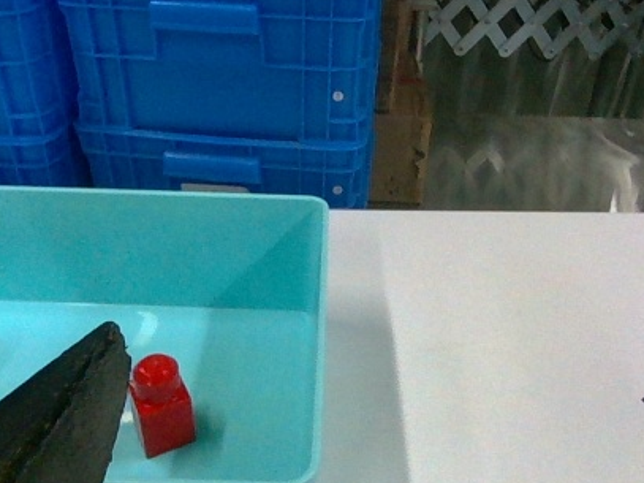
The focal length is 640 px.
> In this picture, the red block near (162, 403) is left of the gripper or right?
Left
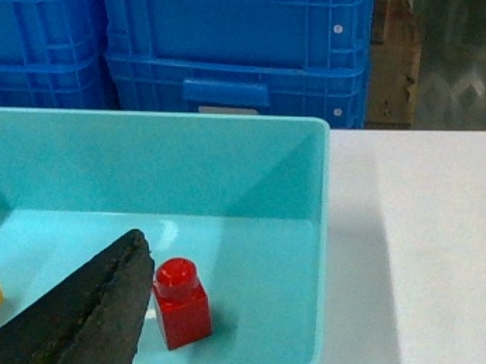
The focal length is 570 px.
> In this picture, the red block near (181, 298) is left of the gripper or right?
Left
